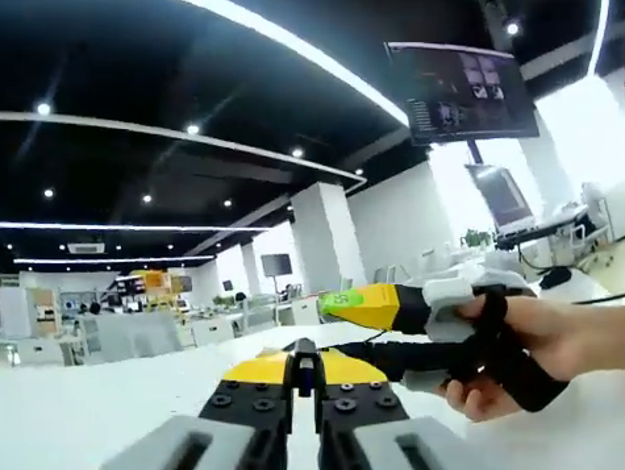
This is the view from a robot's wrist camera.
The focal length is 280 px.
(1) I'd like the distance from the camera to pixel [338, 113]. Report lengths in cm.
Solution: The camera is 333.1 cm from pixel [338, 113].
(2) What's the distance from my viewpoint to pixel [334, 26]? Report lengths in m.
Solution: Roughly 2.008 m from the viewpoint.
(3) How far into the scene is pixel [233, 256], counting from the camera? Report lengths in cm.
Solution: Estimated at 668.5 cm.
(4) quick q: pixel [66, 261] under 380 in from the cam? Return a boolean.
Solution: True
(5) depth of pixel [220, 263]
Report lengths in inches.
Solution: Around 257.4 in.
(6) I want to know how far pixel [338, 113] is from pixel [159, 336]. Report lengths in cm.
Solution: roughly 318.5 cm
